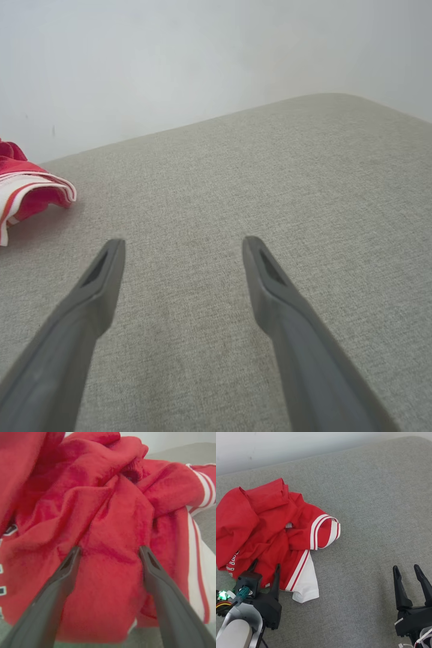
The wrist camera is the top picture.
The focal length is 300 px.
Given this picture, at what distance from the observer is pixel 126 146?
385 millimetres

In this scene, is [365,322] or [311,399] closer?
[311,399]

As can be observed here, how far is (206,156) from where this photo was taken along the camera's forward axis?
311mm

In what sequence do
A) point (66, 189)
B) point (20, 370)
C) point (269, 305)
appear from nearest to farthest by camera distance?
point (20, 370) → point (269, 305) → point (66, 189)

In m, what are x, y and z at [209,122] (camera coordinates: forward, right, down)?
(0.417, -0.010, -0.130)

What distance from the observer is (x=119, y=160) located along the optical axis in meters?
0.338

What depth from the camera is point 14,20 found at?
443 millimetres

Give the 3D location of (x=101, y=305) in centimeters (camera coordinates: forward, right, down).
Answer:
(8.0, -3.3, 2.6)

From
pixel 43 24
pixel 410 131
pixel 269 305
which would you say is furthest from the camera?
pixel 43 24

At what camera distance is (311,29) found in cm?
55.6

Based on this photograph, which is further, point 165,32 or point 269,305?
point 165,32

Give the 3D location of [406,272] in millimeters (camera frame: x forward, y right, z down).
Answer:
(172, 109, 33)

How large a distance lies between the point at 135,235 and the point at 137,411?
0.121 metres

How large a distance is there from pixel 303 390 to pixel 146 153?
319 mm

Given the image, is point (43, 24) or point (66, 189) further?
point (43, 24)

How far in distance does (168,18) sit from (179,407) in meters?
0.554

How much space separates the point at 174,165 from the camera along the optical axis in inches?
11.98

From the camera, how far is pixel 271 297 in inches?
3.29

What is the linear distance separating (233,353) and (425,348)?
92 millimetres

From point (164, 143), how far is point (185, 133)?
0.037 meters

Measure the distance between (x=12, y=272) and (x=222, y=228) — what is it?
0.157 m

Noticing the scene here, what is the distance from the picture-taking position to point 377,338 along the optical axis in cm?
14.6

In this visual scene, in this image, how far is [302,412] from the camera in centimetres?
6.3
